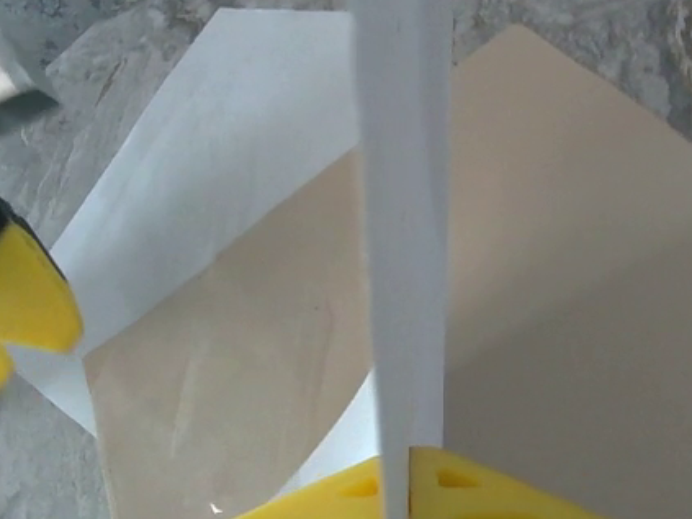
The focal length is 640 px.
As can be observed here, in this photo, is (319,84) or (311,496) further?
(319,84)

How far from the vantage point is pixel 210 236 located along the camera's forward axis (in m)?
0.378

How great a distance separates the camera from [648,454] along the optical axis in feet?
0.680

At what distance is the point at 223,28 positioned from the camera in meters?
0.489

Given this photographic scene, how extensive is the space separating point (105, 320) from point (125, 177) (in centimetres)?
11.4

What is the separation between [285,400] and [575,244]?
0.146 meters

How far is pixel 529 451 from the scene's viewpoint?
229mm

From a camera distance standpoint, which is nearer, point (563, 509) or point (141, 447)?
point (563, 509)

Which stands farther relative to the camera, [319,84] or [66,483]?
[319,84]

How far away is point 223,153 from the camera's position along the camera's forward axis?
41.2 centimetres

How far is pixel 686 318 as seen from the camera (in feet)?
0.726

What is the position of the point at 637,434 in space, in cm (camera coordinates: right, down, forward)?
(10.0, 6.0, 21.2)

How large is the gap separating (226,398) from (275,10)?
0.291m

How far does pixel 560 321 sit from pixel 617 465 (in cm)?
5.8

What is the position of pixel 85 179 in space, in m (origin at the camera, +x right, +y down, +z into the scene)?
(-0.190, -0.059, 0.484)

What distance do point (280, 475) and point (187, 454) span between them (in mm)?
57

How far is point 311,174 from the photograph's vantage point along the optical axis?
36.0 centimetres

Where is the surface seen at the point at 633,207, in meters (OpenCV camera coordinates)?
(0.118, -0.021, 0.252)

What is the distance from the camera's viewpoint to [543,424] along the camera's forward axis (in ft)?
0.756

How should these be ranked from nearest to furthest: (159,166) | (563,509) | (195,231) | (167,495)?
1. (563,509)
2. (167,495)
3. (195,231)
4. (159,166)

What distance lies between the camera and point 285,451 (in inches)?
11.15

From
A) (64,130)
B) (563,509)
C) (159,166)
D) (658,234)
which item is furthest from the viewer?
(64,130)

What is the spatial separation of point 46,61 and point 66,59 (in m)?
0.064
